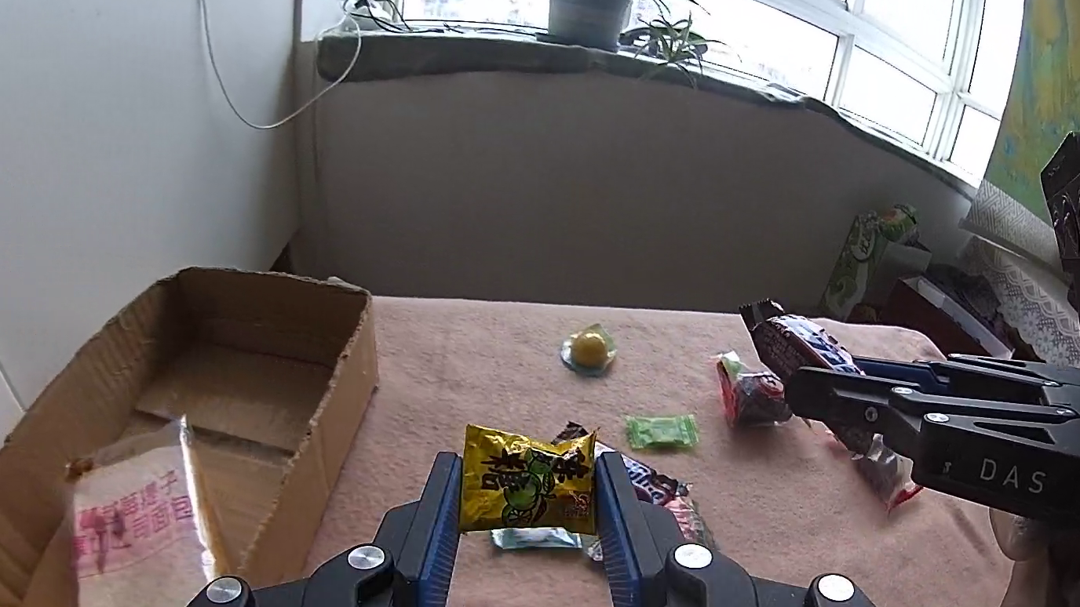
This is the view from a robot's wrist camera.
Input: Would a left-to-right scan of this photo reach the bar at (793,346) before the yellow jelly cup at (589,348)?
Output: no
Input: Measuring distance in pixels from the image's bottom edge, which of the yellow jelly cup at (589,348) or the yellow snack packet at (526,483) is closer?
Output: the yellow snack packet
